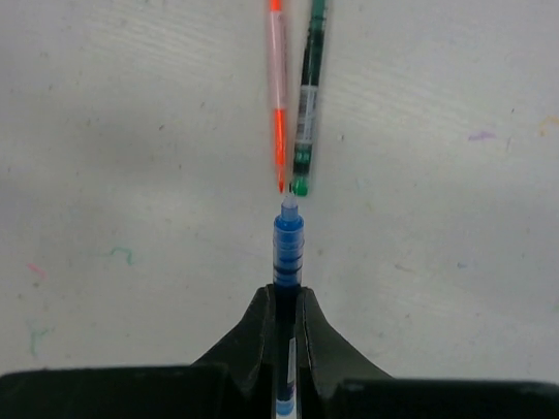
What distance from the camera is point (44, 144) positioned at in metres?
0.243

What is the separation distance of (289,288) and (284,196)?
104mm

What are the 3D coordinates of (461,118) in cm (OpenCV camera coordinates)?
(9.6, -4.8, 21.2)

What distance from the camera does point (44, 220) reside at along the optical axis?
25.3cm

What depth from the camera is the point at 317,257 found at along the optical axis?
23.6 cm

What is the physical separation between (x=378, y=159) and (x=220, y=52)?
0.339ft

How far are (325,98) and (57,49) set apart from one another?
0.504ft

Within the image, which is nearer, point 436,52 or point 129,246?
point 436,52

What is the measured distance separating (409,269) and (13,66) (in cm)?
25.6

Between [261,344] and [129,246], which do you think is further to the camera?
[129,246]

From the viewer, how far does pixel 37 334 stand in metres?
0.269

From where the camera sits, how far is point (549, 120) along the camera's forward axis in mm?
207

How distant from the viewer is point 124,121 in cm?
23.5

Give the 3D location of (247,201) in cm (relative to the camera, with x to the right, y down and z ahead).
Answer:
(-1.8, -0.4, 23.5)

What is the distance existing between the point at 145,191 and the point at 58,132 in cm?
6.1

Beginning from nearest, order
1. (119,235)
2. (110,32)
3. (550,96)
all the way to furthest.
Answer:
(550,96) < (110,32) < (119,235)

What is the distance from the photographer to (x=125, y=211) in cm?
24.5

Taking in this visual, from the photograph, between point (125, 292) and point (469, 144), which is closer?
point (469, 144)

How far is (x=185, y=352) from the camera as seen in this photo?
25.8 cm

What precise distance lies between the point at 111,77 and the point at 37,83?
0.045 m

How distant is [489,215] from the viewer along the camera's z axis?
0.220 metres

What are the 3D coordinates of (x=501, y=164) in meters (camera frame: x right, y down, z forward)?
(0.119, -0.024, 0.214)

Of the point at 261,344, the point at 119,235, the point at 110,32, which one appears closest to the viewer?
the point at 261,344
